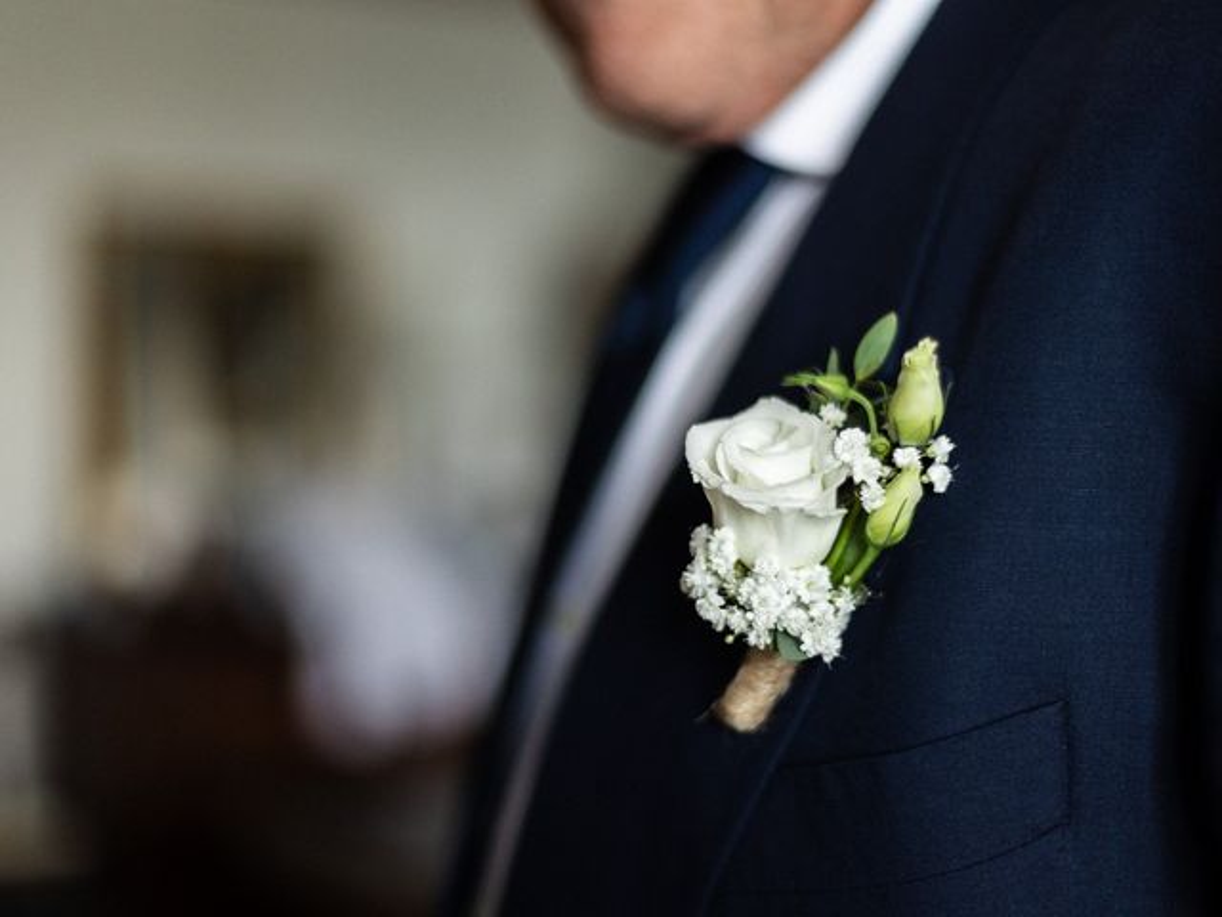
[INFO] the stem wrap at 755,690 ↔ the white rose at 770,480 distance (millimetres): 67
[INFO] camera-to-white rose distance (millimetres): 565
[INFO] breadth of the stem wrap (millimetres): 13
